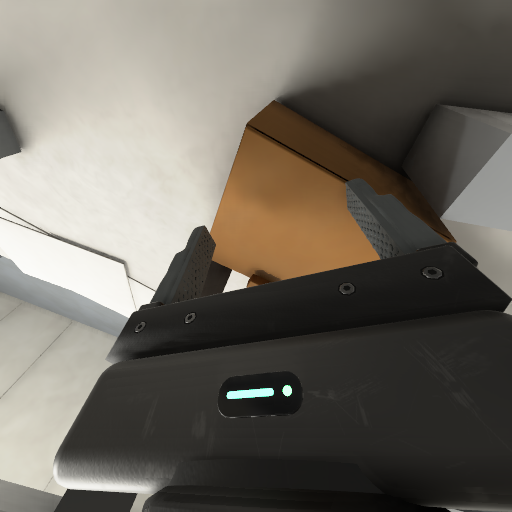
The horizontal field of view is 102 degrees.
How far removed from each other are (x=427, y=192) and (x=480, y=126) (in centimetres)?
5.0

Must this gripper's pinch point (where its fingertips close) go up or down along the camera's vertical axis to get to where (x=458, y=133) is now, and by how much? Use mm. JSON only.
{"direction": "up", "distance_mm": 63}

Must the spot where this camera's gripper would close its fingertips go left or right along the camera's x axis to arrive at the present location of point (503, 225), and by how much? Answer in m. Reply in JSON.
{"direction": "right", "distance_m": 0.164}

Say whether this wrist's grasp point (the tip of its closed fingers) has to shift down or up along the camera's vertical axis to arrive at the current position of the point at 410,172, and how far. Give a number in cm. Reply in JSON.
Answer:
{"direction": "up", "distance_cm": 5.5}

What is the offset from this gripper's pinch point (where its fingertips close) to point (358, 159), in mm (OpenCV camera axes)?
(86, -64, 47)

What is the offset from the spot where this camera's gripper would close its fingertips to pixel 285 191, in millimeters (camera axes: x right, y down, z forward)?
(10, -20, 6)

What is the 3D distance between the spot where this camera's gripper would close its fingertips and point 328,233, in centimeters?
5.4

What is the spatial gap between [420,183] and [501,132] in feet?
0.219

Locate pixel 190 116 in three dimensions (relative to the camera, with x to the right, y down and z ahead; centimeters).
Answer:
(-7.7, -16.4, 24.1)

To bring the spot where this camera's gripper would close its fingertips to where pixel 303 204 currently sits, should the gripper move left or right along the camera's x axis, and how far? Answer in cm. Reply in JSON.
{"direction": "right", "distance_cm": 2.4}

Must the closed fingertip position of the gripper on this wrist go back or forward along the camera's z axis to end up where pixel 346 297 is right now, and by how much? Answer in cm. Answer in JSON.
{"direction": "back", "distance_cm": 9.4}

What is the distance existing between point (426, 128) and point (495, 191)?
100 millimetres

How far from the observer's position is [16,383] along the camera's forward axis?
110.13 inches

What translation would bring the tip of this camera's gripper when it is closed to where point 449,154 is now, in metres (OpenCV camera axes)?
(0.136, -0.049, 0.008)

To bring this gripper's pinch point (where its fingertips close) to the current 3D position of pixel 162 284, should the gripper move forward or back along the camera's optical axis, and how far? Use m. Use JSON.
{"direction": "back", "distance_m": 0.037}

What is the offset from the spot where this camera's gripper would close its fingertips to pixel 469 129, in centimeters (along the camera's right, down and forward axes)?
(13.7, -6.0, -0.6)

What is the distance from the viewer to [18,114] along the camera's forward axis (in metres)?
0.290

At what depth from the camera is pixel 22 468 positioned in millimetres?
2420

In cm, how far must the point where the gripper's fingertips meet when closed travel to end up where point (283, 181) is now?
2.7

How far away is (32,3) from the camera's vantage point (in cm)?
20.4
